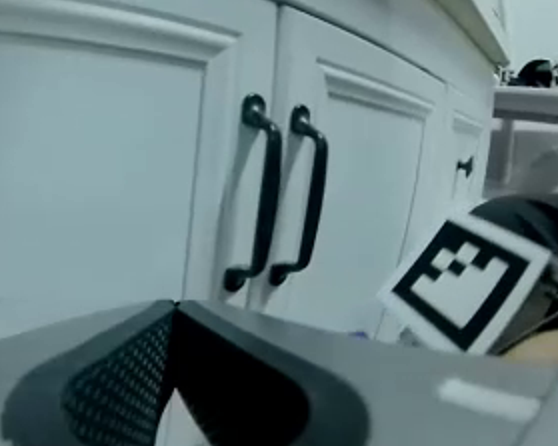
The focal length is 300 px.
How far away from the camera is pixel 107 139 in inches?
4.66

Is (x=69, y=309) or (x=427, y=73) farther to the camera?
(x=427, y=73)

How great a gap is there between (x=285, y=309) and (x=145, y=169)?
6.39 inches

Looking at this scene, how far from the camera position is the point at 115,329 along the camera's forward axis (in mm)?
82

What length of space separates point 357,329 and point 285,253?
0.200 metres

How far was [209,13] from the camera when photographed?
0.130 meters

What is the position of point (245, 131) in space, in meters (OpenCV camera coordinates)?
(-0.018, -0.053, 0.170)

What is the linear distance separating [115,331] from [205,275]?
0.343 ft

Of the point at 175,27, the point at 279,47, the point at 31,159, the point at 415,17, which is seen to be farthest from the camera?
the point at 415,17

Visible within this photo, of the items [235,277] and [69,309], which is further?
[235,277]

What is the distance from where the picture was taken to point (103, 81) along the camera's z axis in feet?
0.353

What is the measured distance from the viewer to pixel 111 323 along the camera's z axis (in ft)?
0.279

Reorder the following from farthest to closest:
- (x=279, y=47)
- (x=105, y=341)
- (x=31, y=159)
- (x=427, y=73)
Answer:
(x=427, y=73) → (x=279, y=47) → (x=31, y=159) → (x=105, y=341)

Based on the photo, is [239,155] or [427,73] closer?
[239,155]

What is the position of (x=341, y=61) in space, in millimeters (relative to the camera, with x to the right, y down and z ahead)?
(52, -115, 210)

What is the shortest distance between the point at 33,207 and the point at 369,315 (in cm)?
36.7

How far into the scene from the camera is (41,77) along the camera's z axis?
0.287 feet

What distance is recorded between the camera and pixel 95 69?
103 millimetres

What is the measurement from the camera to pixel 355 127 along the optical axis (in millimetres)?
249

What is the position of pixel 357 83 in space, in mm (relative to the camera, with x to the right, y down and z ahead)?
(67, -106, 231)

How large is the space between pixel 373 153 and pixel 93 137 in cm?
23.7

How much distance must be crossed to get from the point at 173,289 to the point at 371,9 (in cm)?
26.5

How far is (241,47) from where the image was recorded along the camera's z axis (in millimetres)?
151
